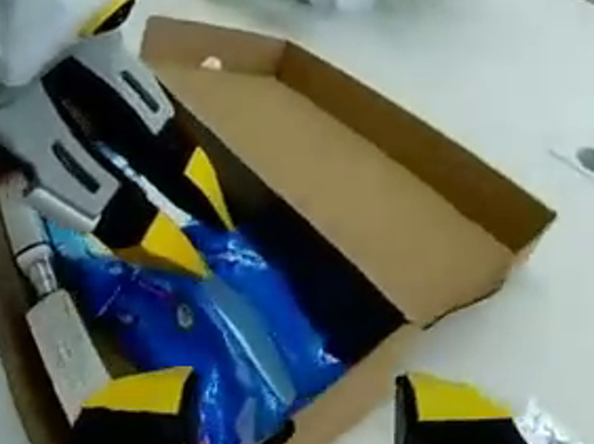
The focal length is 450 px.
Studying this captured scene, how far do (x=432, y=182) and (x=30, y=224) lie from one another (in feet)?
0.969

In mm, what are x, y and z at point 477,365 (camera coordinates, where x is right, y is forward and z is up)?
(108, 247, -90)

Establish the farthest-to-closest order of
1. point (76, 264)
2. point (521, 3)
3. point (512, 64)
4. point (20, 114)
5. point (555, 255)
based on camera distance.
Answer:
point (521, 3) > point (512, 64) > point (555, 255) > point (76, 264) > point (20, 114)

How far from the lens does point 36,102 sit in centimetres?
15.1

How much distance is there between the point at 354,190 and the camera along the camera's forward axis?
0.279 m

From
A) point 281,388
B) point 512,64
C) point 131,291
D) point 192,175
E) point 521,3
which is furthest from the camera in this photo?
point 521,3

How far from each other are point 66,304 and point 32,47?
0.453 feet

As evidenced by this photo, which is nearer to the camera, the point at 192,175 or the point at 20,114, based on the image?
the point at 20,114

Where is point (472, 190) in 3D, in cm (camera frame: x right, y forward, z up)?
(12.4, 29.7, 2.0)

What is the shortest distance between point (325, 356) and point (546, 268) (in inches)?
7.43

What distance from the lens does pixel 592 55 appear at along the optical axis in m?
0.539

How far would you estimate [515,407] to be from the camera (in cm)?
22.5

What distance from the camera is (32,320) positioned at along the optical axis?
19.6 centimetres

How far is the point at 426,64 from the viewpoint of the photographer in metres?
0.495

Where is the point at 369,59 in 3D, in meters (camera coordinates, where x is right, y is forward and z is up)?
(0.088, 0.504, 0.193)

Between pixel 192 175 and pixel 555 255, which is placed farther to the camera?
pixel 555 255

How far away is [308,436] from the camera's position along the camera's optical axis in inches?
6.84

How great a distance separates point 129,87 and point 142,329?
132 mm

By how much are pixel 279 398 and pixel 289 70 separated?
0.316 m

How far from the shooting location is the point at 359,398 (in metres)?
0.189

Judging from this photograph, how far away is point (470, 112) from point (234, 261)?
1.031 feet

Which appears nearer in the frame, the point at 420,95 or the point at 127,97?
the point at 127,97

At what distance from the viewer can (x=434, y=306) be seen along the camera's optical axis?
0.190 metres
